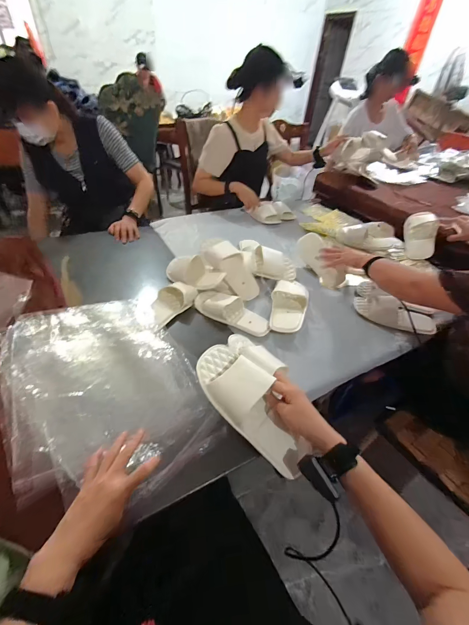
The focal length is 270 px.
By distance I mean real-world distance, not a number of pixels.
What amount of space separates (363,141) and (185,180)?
3.060ft

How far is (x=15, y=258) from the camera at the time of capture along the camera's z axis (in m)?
0.820

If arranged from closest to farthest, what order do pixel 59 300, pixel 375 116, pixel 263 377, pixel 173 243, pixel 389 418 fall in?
pixel 263 377, pixel 59 300, pixel 389 418, pixel 173 243, pixel 375 116

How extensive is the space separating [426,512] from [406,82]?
6.669 ft

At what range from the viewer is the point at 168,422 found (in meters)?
0.529

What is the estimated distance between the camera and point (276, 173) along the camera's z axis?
167.0 centimetres

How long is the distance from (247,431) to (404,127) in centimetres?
188.8

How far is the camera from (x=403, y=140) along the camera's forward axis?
157.2 centimetres

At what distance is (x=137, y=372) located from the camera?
599 mm

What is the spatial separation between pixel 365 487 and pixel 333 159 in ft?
5.887

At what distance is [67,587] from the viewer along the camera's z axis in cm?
31.8

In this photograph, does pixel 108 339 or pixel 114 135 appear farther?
pixel 114 135

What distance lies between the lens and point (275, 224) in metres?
1.142

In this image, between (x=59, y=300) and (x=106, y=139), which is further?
(x=106, y=139)

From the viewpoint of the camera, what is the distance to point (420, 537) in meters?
0.361

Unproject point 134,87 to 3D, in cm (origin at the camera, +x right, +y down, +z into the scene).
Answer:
(-64.6, -144.8, 175.9)

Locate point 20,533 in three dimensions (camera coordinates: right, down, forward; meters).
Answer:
(-0.320, 0.331, 0.409)

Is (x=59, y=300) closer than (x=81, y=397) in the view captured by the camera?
No

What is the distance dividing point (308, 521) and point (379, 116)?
6.637 feet

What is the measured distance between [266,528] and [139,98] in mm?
2437

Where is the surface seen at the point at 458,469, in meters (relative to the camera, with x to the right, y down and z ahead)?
(0.577, 0.406, 0.704)

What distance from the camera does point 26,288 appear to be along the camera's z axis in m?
0.733

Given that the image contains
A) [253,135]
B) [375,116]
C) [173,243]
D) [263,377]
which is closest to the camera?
[263,377]
